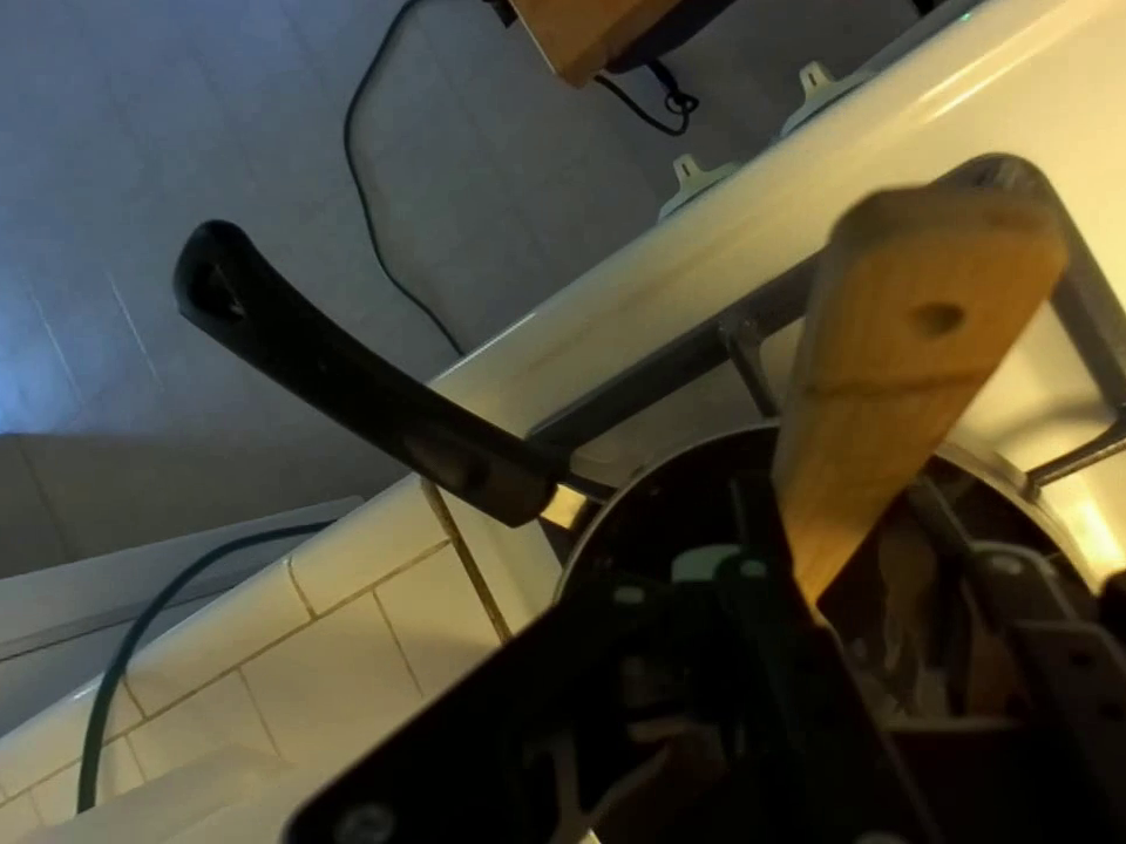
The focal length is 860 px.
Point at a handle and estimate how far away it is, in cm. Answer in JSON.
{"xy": [244, 306], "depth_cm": 28.5}
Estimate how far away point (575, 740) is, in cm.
10.2
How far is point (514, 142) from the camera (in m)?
1.506
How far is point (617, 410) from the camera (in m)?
0.393
